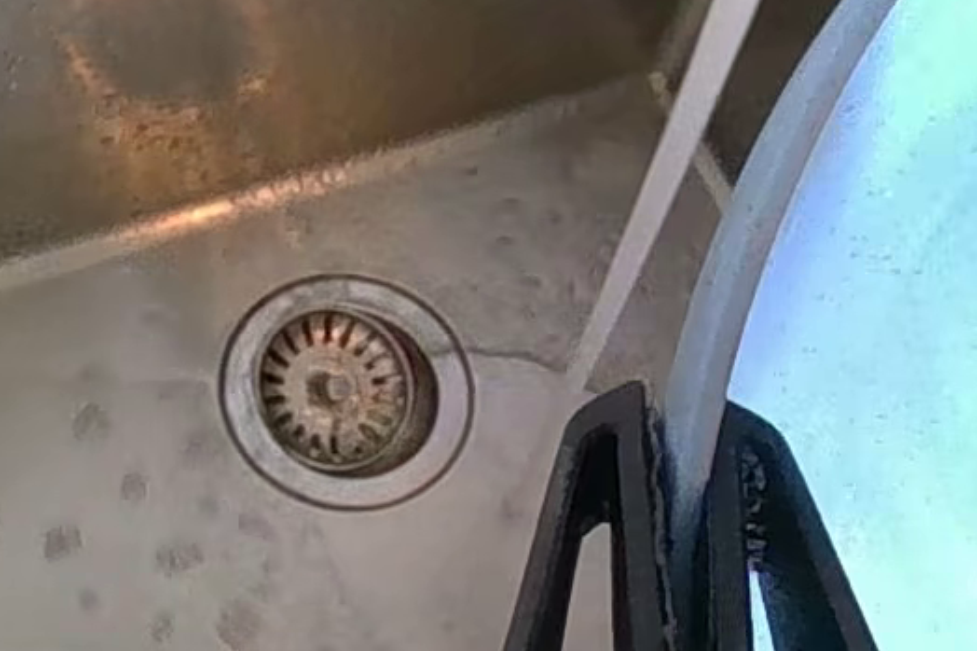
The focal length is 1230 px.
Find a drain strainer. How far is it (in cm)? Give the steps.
Pixel: (342, 362)
Edge pixels: (222, 392), (470, 392)
Span in pixels = 470 - 222 = 248 px
Real span ≈ 11.8 cm
Distance from the camera = focal length · real span / span in pixels = 1230 · 11.8 / 248 = 58.5 cm
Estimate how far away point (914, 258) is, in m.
0.16
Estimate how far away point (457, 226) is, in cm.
63.8
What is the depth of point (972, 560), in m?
0.17
